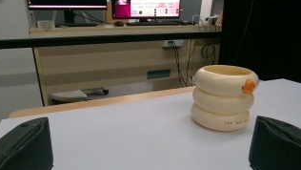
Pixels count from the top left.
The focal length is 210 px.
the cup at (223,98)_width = 10 cm
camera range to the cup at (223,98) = 34 cm
